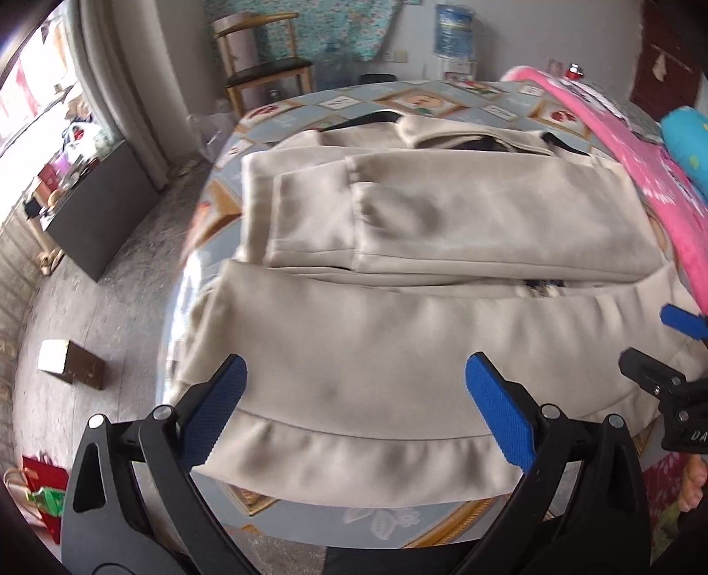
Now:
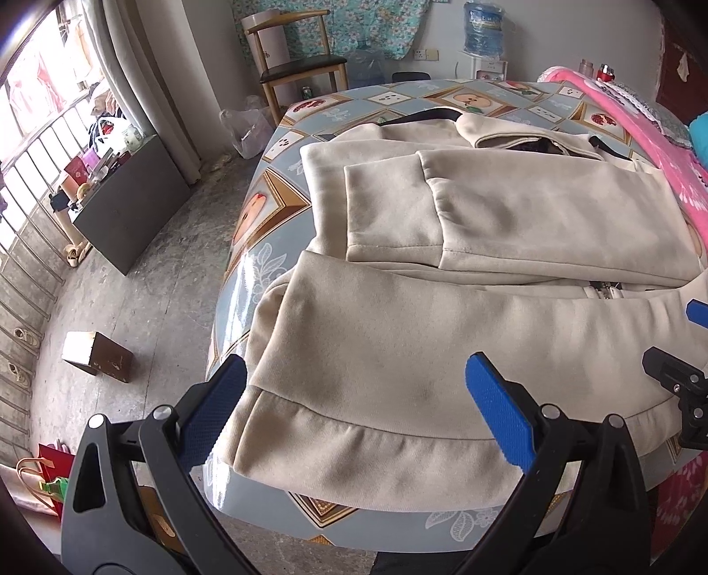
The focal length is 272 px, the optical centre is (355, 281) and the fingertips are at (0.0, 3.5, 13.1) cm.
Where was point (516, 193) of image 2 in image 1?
[450, 193]
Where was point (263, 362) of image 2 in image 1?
[189, 359]
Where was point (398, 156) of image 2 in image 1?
[330, 162]
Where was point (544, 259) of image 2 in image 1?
[468, 259]
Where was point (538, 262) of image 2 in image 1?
[459, 262]
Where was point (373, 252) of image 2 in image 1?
[290, 258]
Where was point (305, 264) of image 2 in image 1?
[228, 271]
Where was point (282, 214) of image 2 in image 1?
[223, 222]
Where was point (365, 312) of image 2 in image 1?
[278, 315]
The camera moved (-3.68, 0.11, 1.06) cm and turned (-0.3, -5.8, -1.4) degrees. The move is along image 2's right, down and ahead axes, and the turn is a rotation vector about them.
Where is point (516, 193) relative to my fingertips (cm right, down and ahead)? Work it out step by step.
Same point in image 1: (450, 193)
Lens distortion: too large to triangulate
Depth: about 20.8 cm
Right of the camera: about 14.7 cm
Down from the camera: about -8.1 cm
Offset = (right, down, depth) - fingertips = (14.7, -8.1, 20.8) - (0.0, 3.5, 13.1) = (14.7, -11.6, 7.7) cm
Between the fingers? no
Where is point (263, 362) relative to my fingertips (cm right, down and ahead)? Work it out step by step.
Same point in image 1: (189, 359)
Lens distortion: too large to triangulate
Depth: about 13.7 cm
Right of the camera: about -5.0 cm
Down from the camera: about 4.4 cm
Offset = (right, down, depth) - fingertips = (-5.0, 4.4, 13.7) - (0.0, 3.5, 13.1) = (-5.0, 0.9, 0.6) cm
Between the fingers? maybe
